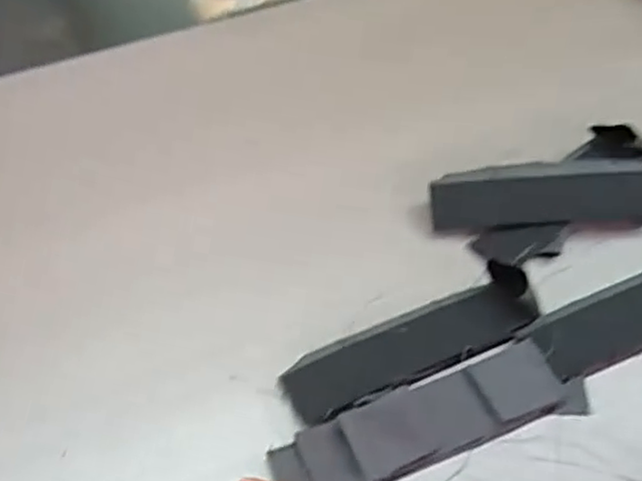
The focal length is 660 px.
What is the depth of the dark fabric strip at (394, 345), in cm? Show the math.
Endpoints: (289, 402), (528, 292)
Real size: about 18.2 cm
Size in pixels = sqrt((528 - 289)^2 + (402 - 292)^2) = 263 px
Depth = focal length * real size / size in pixels = 660 * 18.2 / 263 = 45.7 cm
